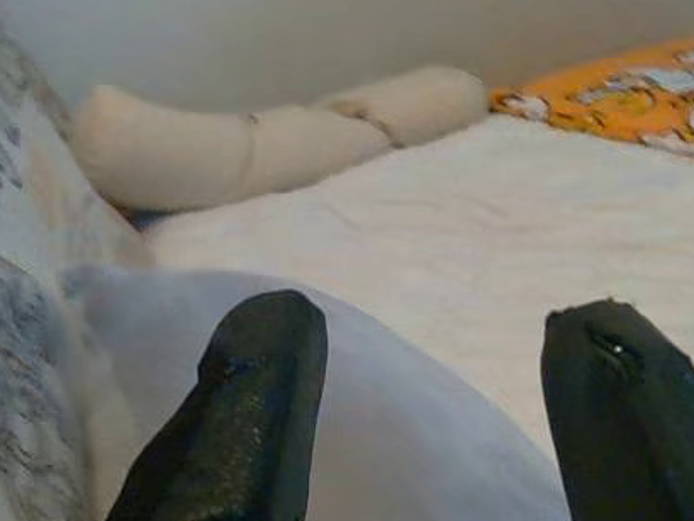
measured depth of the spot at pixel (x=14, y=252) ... 0.37 m
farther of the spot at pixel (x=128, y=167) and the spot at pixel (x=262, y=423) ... The spot at pixel (x=128, y=167)
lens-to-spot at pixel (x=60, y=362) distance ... 0.31 m
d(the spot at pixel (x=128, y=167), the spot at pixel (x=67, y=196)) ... 0.29 m
